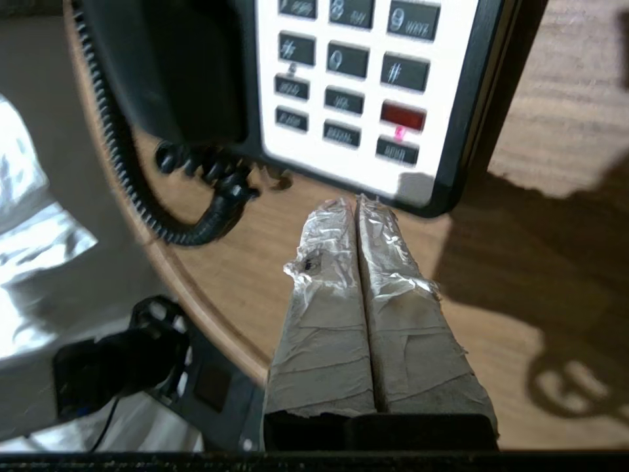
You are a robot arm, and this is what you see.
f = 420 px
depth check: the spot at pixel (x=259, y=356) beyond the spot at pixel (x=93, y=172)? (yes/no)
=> no
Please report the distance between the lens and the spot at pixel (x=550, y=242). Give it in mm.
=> 155 mm
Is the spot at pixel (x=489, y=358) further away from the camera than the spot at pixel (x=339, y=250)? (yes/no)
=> yes
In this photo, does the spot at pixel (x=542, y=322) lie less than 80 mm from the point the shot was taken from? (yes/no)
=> no
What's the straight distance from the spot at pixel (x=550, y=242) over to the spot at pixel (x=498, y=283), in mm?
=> 27 mm
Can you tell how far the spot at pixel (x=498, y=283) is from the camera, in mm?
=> 172 mm
